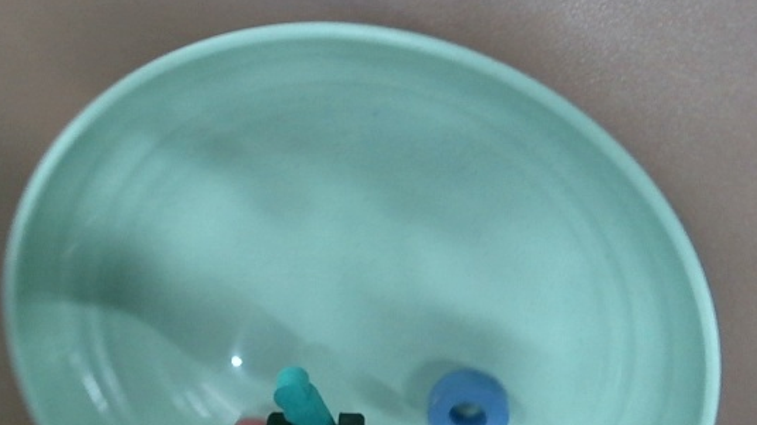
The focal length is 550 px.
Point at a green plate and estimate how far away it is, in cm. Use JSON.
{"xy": [359, 147], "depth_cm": 14.7}
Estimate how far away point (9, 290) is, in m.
0.16
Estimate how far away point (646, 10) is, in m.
0.13
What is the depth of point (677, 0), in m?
0.13
